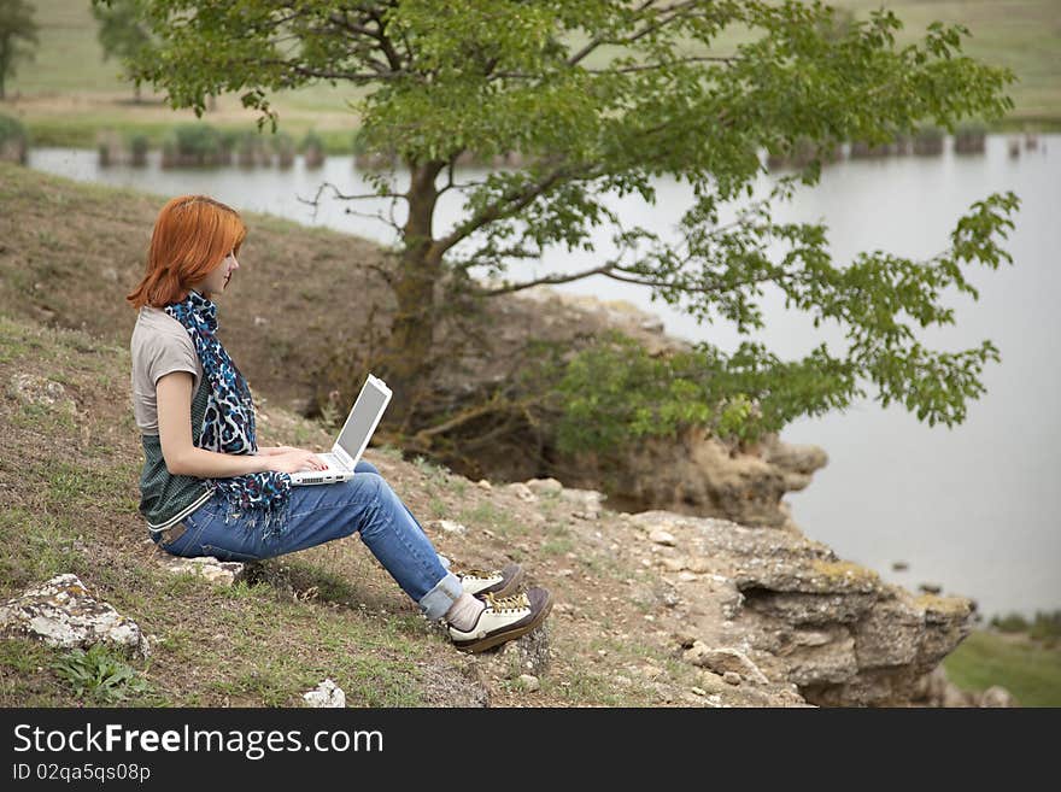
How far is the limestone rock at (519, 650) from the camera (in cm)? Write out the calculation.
Edges: (494, 666), (550, 632)
Real size ≈ 27.9 cm
Apparent size = √((550 - 494)² + (666 - 632)²) = 66 px
Focal length ≈ 1280 px
Distance = focal length · real size / apparent size = 1280 · 27.9 / 66 = 541.1 cm
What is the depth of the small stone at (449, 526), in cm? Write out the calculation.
Edges: (433, 523), (466, 531)
Real size ≈ 18.3 cm
Apparent size = √((466 - 433)² + (531 - 523)²) = 34 px
Distance = focal length · real size / apparent size = 1280 · 18.3 / 34 = 688.9 cm
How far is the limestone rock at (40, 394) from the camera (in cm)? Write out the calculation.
Edges: (9, 381), (75, 401)
Real size ≈ 34.0 cm
Apparent size = √((75 - 9)² + (401 - 381)²) = 69 px
Distance = focal length · real size / apparent size = 1280 · 34.0 / 69 = 630.7 cm
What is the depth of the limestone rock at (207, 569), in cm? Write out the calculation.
Edges: (158, 561), (241, 576)
Real size ≈ 31.9 cm
Apparent size = √((241 - 158)² + (576 - 561)²) = 84 px
Distance = focal length · real size / apparent size = 1280 · 31.9 / 84 = 486.1 cm
